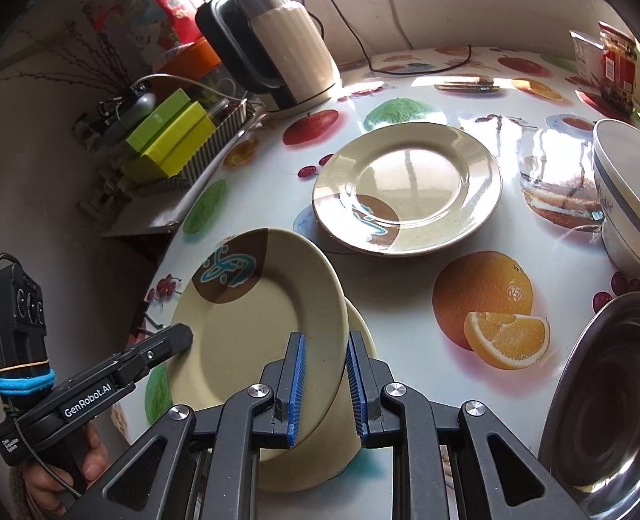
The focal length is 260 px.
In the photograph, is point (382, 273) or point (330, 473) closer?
point (330, 473)

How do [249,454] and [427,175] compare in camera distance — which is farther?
[427,175]

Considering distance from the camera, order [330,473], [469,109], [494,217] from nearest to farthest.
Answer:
[330,473] → [494,217] → [469,109]

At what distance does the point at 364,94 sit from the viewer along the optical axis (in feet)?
1.048

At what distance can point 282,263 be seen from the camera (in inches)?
6.08

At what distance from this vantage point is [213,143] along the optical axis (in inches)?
16.41

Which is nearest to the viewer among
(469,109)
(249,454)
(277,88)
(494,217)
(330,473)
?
(249,454)

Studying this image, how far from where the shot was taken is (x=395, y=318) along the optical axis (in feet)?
0.490

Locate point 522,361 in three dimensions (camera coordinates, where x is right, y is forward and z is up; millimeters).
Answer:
(110, 102, -54)

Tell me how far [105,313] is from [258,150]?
922 mm

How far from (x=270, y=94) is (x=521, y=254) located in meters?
0.384

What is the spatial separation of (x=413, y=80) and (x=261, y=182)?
0.263 m

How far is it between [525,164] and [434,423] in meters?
0.214

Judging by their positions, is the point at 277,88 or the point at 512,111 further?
the point at 277,88

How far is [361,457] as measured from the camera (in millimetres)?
113

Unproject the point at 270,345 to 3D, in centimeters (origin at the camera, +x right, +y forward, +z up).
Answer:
(-2.8, 13.9, -4.8)

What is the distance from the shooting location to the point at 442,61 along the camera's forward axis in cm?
30.8

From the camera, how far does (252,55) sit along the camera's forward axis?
0.274m

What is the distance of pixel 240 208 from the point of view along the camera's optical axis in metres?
0.284

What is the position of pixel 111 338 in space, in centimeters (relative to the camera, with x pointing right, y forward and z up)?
(-82.8, 75.7, -30.0)

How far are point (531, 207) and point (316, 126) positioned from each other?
0.270m

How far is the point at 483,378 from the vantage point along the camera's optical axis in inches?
4.28

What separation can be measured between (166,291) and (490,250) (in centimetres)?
32.5
